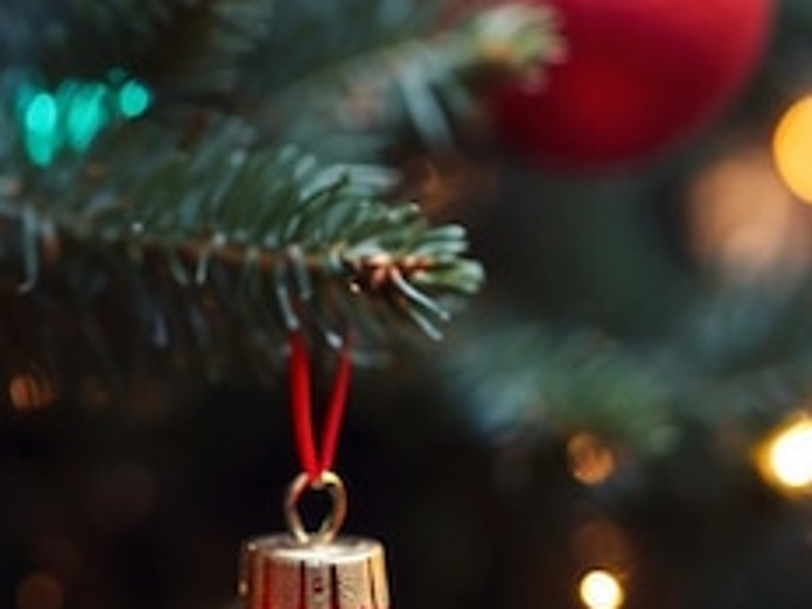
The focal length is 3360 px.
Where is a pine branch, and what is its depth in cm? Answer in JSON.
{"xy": [747, 365], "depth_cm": 58.5}
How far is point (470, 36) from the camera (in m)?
0.501
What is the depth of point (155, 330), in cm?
46.8
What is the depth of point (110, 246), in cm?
46.3
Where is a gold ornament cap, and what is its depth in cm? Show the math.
Pixel: (313, 565)
Opposite edges: (243, 593), (379, 544)
Size in pixels = √((379 − 243)² + (593 − 544)²) = 145 px
Real size ≈ 1.9 cm
Depth = focal length × real size ÷ size in pixels = 3360 × 1.9 ÷ 145 = 44.0 cm
